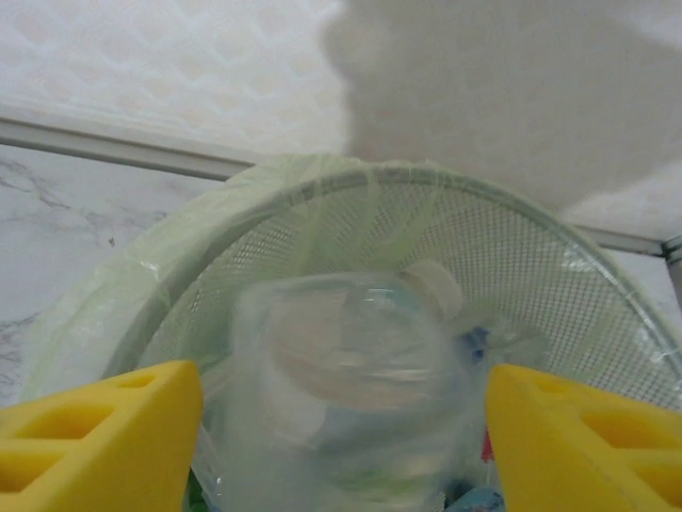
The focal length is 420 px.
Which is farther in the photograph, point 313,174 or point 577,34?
point 577,34

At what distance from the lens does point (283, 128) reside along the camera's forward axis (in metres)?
0.45

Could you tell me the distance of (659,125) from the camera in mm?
434

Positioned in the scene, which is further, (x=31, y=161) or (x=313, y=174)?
(x=31, y=161)

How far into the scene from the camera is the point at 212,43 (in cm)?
35.3

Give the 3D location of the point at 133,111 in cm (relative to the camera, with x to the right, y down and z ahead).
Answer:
(-21.6, -14.9, 43.3)

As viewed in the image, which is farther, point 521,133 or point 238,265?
point 521,133

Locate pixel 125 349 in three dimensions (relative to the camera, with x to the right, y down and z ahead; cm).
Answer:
(-6.3, 2.8, 12.3)

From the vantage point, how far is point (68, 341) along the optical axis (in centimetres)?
11.6

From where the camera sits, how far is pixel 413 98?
407mm

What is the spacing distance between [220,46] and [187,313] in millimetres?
291

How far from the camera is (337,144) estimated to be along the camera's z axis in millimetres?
477

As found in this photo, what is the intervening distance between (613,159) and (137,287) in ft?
1.78

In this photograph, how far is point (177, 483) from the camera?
0.08 meters

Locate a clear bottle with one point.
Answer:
[352,373]

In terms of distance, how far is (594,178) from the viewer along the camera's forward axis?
52.6 cm

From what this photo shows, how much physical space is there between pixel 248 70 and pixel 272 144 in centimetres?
10.7

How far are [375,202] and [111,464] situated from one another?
6.14 inches
